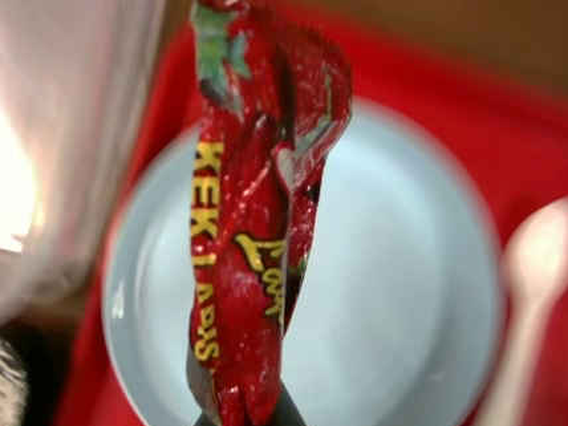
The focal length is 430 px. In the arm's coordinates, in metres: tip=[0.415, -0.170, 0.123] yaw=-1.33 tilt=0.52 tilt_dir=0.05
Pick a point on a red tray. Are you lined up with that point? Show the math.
Red tray: pixel (542, 147)
Where the gripper would land: (228, 320)
Offset right in the picture ≈ 0.174 m
Offset up in the picture ≈ 0.094 m
Picture right, in the arm's axes = (cos(yaw), sin(yaw)) = (cos(-1.33), sin(-1.33)) = (0.238, -0.971)
Picture up, in the arm's axes = (-sin(yaw), cos(yaw)) = (0.971, 0.238)
Move = offset right × picture right + offset up × picture up = 0.174 × (0.238, -0.971) + 0.094 × (0.971, 0.238) = (0.133, -0.147) m
Target = tip + move = (0.415, -0.170) + (0.133, -0.147) = (0.548, -0.317) m
Length of the move = √(0.133² + (-0.147)²) = 0.198 m
Lined up (within 0.02 m)? 0.198 ≥ 0.02, so no
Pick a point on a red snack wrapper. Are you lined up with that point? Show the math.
Red snack wrapper: pixel (271, 71)
Where the gripper would land: (228, 320)
Offset right in the picture ≈ -0.001 m
Offset up in the picture ≈ 0.054 m
Picture right, in the arm's axes = (cos(yaw), sin(yaw)) = (cos(-1.33), sin(-1.33)) = (0.238, -0.971)
Picture up, in the arm's axes = (-sin(yaw), cos(yaw)) = (0.971, 0.238)
Move = offset right × picture right + offset up × picture up = -0.001 × (0.238, -0.971) + 0.054 × (0.971, 0.238) = (0.052, 0.014) m
Target = tip + move = (0.415, -0.170) + (0.052, 0.014) = (0.467, -0.156) m
Length of the move = √(0.052² + 0.014²) = 0.054 m
Lined up (within 0.02 m)? 0.054 ≥ 0.02, so no
